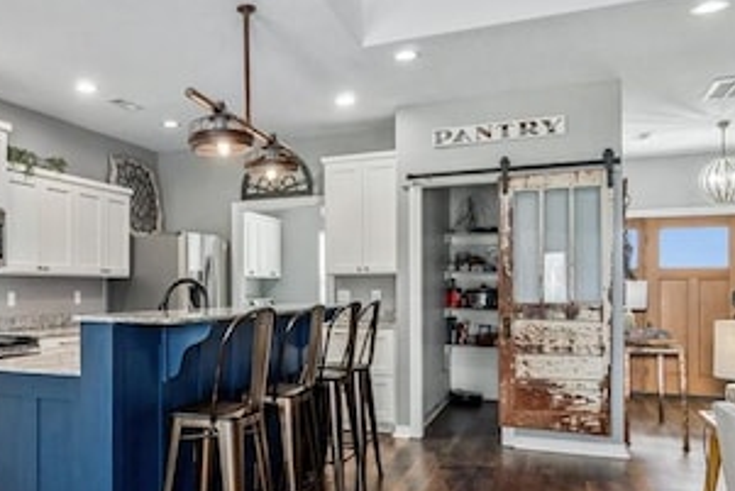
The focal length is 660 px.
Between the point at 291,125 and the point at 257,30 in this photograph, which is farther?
the point at 291,125

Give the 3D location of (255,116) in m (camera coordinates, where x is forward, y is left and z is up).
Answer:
(5.86, 1.04, 1.13)

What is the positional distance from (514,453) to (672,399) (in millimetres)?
3790

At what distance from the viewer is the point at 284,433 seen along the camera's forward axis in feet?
9.88

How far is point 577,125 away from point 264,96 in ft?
7.76

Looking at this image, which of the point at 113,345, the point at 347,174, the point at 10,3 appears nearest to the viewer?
the point at 113,345

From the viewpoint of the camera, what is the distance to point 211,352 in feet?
9.89

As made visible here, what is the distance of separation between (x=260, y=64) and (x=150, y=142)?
2.61 meters

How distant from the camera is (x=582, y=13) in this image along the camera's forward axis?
4051mm

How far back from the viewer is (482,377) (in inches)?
287

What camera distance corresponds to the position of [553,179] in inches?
212

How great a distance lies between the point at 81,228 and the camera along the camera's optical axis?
5414 mm

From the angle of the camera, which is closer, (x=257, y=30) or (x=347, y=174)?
(x=257, y=30)

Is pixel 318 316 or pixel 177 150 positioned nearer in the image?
pixel 318 316

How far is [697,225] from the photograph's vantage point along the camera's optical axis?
28.0ft

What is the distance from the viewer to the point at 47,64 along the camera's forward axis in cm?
428

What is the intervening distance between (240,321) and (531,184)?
11.1 feet

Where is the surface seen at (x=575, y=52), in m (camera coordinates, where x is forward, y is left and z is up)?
(4.71, -1.26, 1.22)

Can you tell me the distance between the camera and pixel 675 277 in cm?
850

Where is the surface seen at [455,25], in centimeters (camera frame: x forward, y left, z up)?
(416, -46, 127)

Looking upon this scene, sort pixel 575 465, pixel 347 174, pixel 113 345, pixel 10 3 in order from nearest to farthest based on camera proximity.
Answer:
pixel 113 345 < pixel 10 3 < pixel 575 465 < pixel 347 174

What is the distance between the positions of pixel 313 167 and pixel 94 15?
3273 mm

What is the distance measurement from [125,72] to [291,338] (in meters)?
2.25
